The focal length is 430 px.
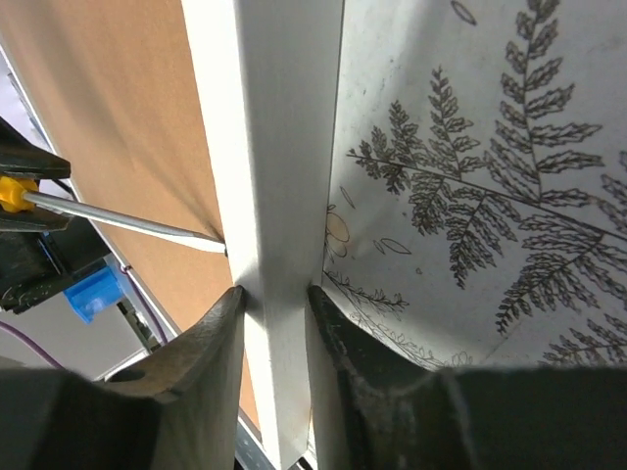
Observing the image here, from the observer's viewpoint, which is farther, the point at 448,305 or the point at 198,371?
the point at 448,305

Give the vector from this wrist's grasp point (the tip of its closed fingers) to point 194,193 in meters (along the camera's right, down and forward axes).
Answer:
(-0.038, -0.038, 0.030)

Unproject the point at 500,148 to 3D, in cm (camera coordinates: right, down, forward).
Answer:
(3.1, -1.5, 7.5)

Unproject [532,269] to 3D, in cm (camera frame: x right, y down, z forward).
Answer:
(4.1, 0.7, 8.2)

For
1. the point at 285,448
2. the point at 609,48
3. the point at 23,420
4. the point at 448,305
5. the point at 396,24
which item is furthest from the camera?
the point at 285,448

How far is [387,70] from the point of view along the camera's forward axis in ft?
0.27

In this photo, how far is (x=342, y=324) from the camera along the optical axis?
0.336 feet

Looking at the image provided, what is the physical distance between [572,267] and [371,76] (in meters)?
0.05

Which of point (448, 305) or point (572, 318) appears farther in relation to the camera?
point (448, 305)

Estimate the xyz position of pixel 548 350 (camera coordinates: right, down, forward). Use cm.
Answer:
(4.7, 2.3, 8.9)

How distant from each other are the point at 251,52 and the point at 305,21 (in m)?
0.01

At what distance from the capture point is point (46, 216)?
0.17 metres

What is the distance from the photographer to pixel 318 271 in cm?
14.4

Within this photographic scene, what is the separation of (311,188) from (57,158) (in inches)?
4.81

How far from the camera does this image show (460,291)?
0.10 meters

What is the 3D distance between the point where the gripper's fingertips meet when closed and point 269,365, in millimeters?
33

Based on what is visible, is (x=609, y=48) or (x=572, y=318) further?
(x=572, y=318)

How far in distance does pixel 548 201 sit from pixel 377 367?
40 mm

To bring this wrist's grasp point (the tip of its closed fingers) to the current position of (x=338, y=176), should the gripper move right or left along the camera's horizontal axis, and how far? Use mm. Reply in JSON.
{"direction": "right", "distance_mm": 20}

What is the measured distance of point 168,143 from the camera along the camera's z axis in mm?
176

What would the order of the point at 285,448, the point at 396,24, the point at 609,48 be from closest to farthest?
the point at 609,48 < the point at 396,24 < the point at 285,448

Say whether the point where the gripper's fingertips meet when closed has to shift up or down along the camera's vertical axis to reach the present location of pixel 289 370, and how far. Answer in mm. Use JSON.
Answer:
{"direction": "down", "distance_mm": 36}

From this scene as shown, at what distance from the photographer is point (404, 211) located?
10.0 centimetres

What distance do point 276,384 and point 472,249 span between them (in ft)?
0.37

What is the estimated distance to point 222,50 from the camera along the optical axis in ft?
0.26

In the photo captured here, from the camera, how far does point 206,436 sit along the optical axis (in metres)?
0.07
